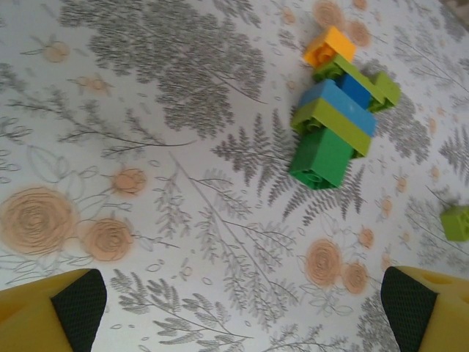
Input: how far is the hand from the green block located at (323,154) at the finger tips
Round it. Answer in a sentence.
Output: Distance is 15 centimetres.
Input: to reach the lime-green brick located at (455,219) do the jaws go right? Answer yes or no.
Output: yes
Input: how far ahead of the gripper tips is the lime-green brick located at (455,219) along its axis
Round it. Tell me briefly.
Output: Still 19 centimetres.
